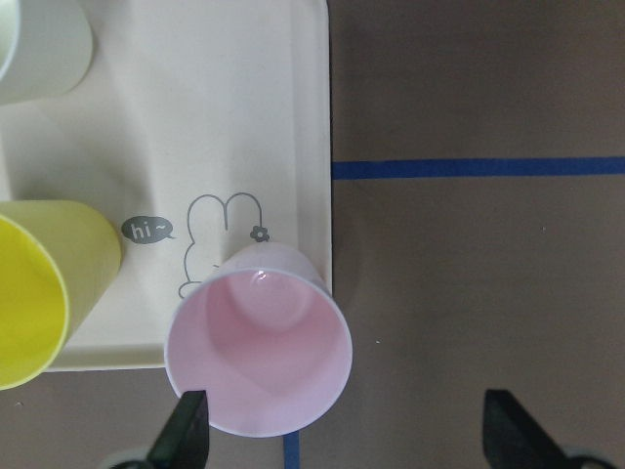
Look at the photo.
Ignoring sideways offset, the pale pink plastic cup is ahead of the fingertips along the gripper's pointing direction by 10 cm.
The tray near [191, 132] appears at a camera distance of 24 cm.
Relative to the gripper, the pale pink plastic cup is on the left.
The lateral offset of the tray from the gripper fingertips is 8 cm left.
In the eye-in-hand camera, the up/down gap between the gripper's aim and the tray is 10 cm up.
